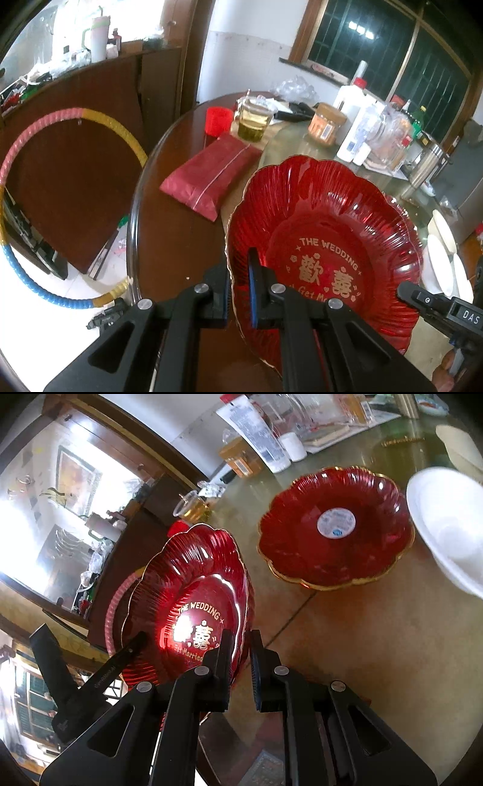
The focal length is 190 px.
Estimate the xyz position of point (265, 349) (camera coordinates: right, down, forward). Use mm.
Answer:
(16, 86, 85)

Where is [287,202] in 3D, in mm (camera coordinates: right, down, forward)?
(47, -2, 180)

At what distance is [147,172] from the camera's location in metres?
0.249

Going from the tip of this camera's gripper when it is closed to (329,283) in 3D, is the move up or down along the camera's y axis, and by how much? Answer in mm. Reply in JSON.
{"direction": "down", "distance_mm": 40}

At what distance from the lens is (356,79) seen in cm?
29.5

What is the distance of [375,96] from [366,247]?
177.8 centimetres

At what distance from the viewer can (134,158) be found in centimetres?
90.1

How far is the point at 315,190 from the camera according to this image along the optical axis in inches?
7.31

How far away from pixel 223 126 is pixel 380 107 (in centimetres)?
32.7

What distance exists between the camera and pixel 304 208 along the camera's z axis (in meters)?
0.187

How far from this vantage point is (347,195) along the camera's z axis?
7.12 inches

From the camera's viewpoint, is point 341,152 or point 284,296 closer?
point 284,296

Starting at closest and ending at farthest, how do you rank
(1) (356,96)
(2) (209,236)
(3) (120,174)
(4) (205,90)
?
(2) (209,236), (1) (356,96), (3) (120,174), (4) (205,90)

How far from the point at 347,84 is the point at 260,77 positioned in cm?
76.1

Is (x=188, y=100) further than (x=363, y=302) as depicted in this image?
Yes

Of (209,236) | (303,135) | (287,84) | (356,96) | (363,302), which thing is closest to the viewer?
(363,302)

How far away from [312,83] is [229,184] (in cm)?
149.9

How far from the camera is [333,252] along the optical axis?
0.544ft

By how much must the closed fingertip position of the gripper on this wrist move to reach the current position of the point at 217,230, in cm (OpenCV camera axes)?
(-2.5, -0.4, 8.5)

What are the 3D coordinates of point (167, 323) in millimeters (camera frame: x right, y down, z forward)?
(-31, 51, 63)

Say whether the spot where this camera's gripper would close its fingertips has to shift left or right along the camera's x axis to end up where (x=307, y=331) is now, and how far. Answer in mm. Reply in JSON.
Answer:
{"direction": "right", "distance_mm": 25}

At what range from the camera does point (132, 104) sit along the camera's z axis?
2.664ft

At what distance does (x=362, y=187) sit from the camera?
173 mm

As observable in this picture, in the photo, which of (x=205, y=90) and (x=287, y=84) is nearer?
(x=287, y=84)

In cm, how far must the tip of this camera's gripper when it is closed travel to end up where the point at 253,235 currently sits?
2.5

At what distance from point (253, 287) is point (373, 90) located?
1909mm
